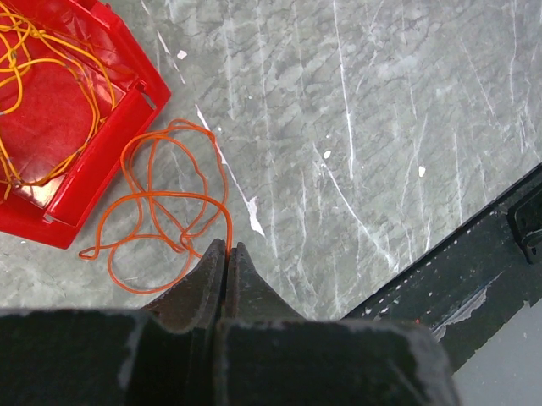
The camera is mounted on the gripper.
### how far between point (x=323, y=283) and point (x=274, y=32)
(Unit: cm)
21.4 cm

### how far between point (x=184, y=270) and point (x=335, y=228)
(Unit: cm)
13.5 cm

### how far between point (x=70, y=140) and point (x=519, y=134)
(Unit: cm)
44.8 cm

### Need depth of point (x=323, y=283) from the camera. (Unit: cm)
31.9 cm

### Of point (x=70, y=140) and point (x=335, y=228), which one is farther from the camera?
point (x=335, y=228)

